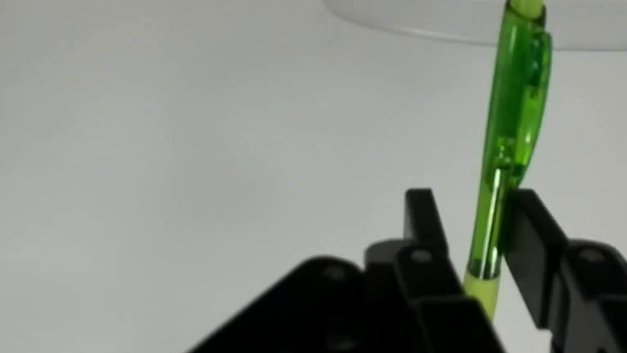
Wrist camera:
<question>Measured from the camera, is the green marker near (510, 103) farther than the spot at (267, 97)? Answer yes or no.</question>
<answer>no</answer>
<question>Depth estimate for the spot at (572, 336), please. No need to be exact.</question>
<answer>114 millimeters</answer>
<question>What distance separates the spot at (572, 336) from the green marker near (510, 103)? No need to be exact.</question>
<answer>68 millimeters</answer>
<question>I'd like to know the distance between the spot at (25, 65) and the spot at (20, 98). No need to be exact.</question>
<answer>21 millimeters</answer>
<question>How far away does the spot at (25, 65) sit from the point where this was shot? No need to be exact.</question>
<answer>384 millimeters</answer>
